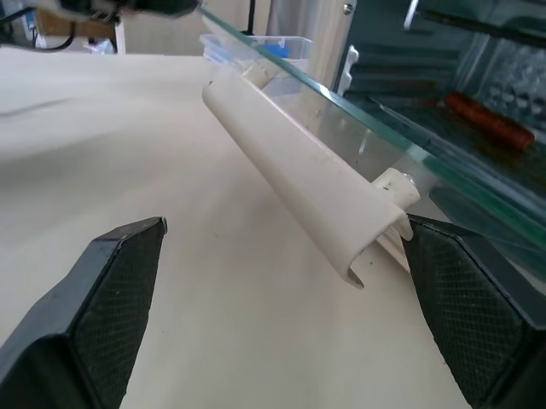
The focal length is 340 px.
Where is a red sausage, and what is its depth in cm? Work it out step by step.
Location: (486, 117)
Opposite edges: (448, 94), (529, 144)
Size in the image = √((529 − 448)² + (144 − 94)²) = 95 px
Real size ≈ 9.9 cm
Distance from the camera = focal length × real size / size in the image = 340 × 9.9 / 95 = 35.4 cm
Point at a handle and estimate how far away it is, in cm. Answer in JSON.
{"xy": [299, 169], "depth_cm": 11.2}
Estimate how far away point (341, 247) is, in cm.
9.6
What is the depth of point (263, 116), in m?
0.134
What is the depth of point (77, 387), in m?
0.060
